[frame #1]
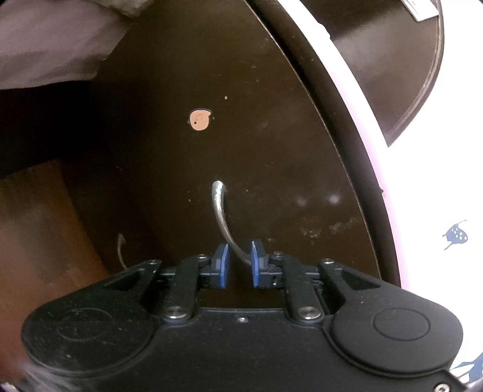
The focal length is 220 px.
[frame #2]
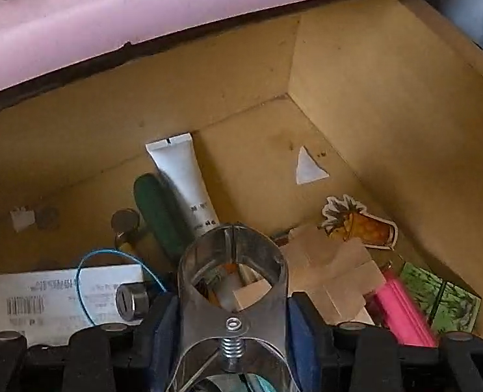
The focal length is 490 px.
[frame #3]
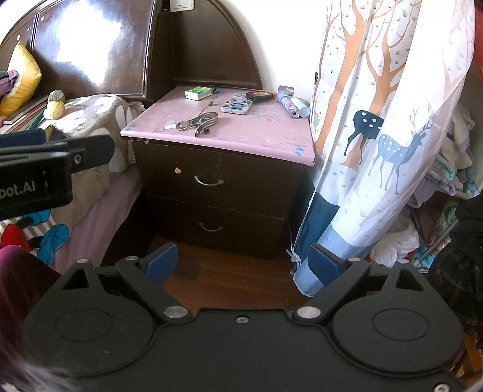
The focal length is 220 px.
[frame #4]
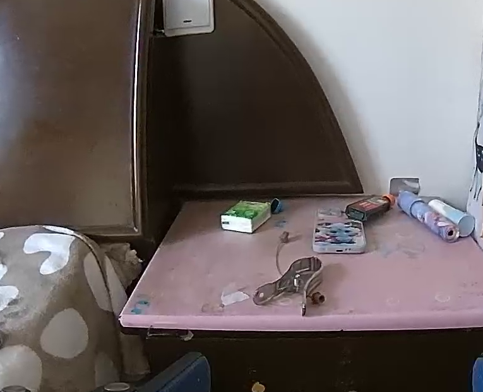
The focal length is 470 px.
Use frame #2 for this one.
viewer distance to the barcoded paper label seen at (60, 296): 0.24 m
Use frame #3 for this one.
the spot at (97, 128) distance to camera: 0.49 m
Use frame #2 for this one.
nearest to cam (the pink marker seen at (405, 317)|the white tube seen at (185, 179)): The pink marker
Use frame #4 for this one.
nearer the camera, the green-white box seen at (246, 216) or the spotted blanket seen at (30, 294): The spotted blanket
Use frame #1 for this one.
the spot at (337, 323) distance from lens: 0.05 m
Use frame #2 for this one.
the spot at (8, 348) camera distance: 0.08 m
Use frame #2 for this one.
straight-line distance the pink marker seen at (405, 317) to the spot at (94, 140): 0.22 m
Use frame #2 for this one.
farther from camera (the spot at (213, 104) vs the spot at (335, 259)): The spot at (213, 104)
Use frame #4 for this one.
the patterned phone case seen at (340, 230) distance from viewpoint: 0.69 m
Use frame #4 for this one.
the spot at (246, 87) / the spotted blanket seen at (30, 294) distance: 0.48 m
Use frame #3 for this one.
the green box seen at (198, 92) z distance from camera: 0.64 m
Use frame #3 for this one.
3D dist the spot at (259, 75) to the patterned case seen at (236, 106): 0.20 m
